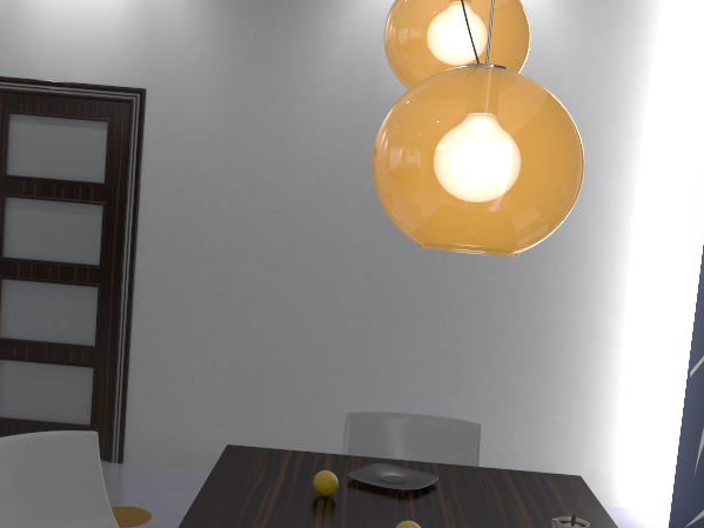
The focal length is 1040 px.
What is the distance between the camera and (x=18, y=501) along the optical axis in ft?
9.96

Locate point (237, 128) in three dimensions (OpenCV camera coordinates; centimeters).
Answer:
(-61, -72, 564)

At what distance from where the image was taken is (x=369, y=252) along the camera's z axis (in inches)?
223

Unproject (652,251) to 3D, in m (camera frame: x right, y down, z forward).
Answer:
(1.62, -0.07, 5.63)

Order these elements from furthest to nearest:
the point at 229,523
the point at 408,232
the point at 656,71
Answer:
the point at 656,71
the point at 229,523
the point at 408,232

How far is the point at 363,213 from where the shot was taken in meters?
5.65

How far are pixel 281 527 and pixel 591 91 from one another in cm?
373

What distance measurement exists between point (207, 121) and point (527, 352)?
2135mm

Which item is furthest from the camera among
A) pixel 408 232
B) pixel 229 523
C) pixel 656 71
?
pixel 656 71

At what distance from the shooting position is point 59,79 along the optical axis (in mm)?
5641

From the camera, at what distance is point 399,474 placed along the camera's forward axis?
10.0 ft

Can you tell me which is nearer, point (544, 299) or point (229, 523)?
point (229, 523)

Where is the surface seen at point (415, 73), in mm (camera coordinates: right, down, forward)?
(150, -449, 2486)

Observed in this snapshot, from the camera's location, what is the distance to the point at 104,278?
5731mm

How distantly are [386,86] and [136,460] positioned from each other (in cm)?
247

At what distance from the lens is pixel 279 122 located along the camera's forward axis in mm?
5631

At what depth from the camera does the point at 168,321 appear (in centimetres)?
572

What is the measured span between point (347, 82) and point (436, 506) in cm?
325

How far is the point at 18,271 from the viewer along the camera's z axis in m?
5.74

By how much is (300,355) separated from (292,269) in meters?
0.47

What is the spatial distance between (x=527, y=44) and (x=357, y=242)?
3.21 metres

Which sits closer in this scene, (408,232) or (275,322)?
(408,232)
